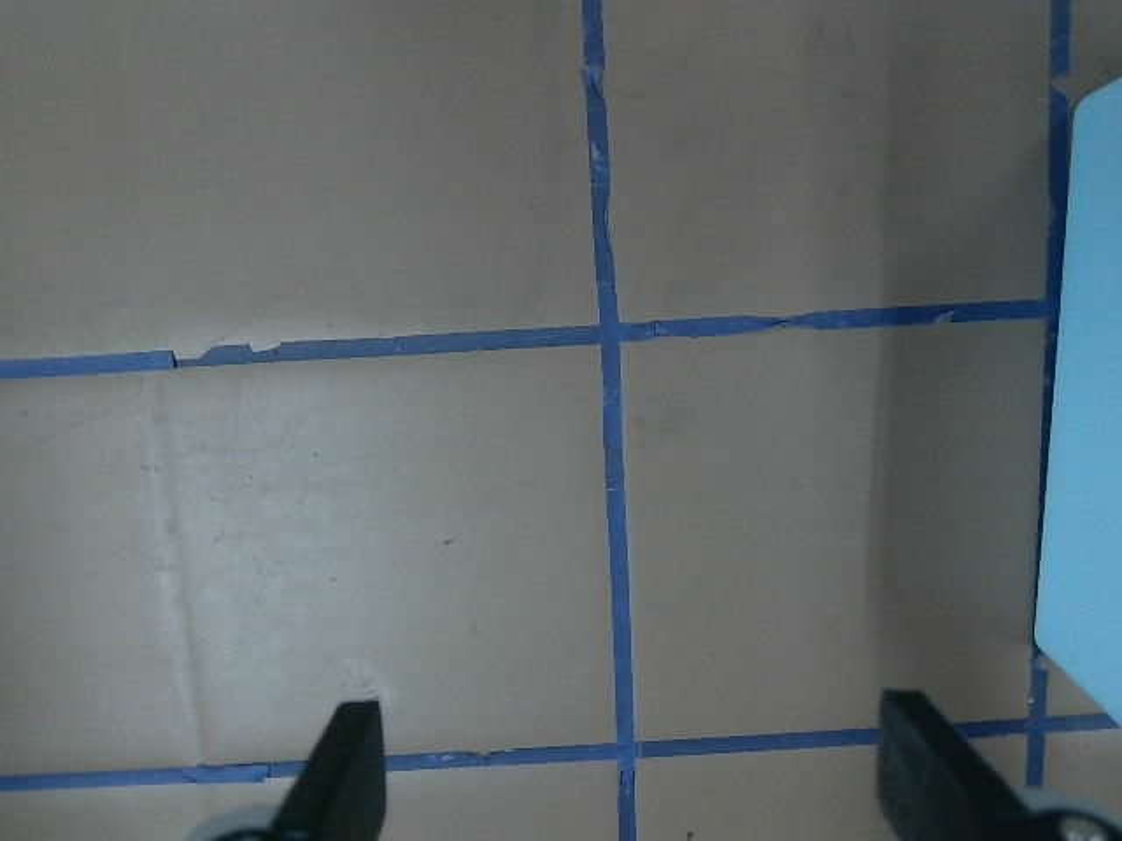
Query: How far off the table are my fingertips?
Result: 286 mm.
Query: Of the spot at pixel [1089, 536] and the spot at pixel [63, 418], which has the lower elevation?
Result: The spot at pixel [63, 418].
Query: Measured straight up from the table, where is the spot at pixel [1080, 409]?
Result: 28 mm.
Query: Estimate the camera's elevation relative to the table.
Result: 435 mm.
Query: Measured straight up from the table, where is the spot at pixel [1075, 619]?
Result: 46 mm.
